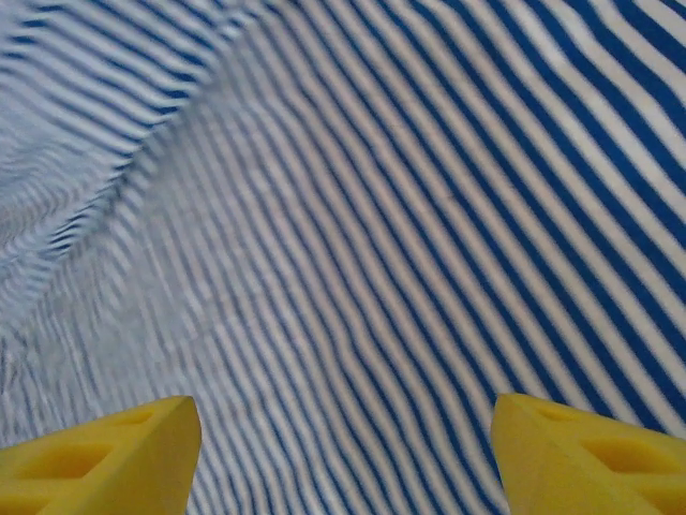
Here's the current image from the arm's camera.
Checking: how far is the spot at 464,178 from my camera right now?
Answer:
157 mm
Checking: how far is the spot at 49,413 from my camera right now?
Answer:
278 mm
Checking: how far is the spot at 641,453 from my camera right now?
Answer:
68 mm
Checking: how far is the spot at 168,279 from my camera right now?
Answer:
229 mm
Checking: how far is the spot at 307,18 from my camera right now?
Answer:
193 mm
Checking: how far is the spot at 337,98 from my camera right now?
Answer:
184 mm
